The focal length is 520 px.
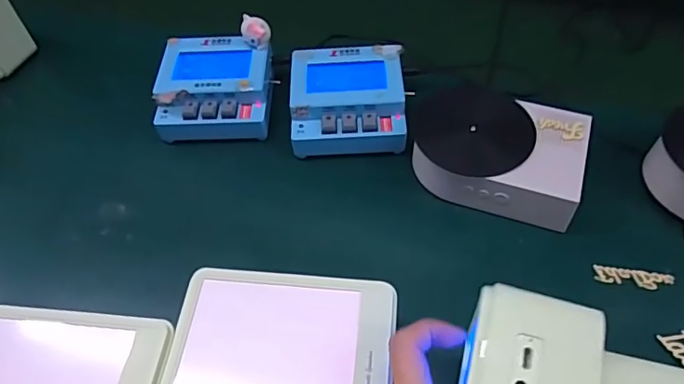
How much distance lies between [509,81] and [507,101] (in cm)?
10.1

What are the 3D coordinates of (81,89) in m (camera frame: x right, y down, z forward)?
(-0.281, -0.110, 0.561)

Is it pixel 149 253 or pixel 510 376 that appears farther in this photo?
pixel 149 253

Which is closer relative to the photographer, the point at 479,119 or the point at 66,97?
the point at 479,119

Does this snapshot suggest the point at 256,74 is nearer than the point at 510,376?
No

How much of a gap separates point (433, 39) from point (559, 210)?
306 millimetres

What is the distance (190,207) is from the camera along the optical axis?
0.451 metres

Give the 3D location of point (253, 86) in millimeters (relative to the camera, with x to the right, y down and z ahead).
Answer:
(-80, -95, 468)

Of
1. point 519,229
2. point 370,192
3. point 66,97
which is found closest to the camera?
point 519,229

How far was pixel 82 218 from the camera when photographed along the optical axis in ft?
1.469

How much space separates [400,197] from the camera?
456 mm

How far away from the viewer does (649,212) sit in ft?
1.385

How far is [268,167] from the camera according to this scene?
0.473 meters

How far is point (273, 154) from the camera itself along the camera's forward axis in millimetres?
480

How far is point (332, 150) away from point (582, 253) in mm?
221

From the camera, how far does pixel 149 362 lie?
0.322 metres

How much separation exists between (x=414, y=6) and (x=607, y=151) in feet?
1.122

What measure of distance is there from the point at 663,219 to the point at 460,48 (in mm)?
293

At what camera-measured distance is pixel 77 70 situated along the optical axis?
58.7 centimetres

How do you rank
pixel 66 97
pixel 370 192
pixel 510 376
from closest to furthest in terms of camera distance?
pixel 510 376, pixel 370 192, pixel 66 97

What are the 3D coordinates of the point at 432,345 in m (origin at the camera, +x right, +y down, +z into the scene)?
(0.048, 0.081, 0.276)

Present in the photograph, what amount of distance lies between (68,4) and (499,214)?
24.62 inches

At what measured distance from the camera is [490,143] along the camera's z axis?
1.365ft
